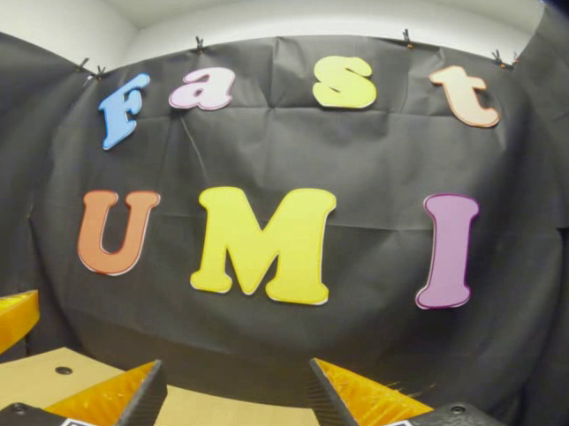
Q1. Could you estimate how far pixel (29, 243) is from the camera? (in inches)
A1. Around 28.4 in

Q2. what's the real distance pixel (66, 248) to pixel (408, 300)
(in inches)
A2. Around 40.5 in

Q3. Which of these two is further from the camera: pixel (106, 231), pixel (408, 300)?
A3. Pixel (106, 231)

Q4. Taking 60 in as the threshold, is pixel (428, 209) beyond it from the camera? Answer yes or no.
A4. No

